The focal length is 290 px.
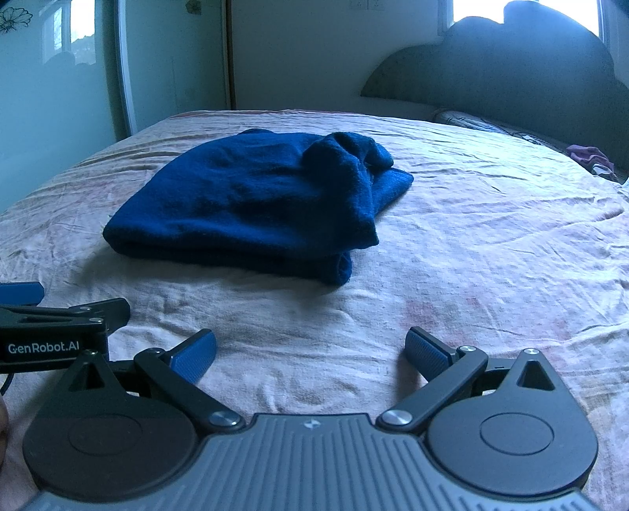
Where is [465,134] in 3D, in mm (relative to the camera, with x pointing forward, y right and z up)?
(564, 351, 298)

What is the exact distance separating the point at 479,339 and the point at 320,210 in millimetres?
122

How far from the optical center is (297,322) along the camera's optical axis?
0.150 meters

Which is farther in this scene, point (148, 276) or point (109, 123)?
point (109, 123)

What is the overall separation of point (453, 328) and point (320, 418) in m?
0.114

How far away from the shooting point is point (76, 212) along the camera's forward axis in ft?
0.855

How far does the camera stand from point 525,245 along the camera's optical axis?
0.206 metres

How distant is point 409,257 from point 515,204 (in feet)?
0.624

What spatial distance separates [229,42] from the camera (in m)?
1.208

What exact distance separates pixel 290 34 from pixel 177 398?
5.236ft

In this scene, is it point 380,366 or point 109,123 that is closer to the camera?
point 380,366

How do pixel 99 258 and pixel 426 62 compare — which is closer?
pixel 99 258

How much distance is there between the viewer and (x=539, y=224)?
234 mm

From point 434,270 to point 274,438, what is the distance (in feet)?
0.528

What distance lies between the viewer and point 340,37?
1.100 metres

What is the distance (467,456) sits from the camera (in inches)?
1.61

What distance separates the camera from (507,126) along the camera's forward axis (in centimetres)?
100.4

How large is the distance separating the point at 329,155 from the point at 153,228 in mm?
140

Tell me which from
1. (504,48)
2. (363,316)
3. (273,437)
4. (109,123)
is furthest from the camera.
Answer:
(504,48)

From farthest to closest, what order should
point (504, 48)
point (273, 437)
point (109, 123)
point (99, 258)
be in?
point (504, 48) → point (109, 123) → point (99, 258) → point (273, 437)

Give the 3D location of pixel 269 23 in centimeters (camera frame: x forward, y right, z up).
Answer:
(111.1, -22.4, 122.7)

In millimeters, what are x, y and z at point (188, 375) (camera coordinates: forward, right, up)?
(95, -46, -41)

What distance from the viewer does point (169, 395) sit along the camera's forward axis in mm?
63
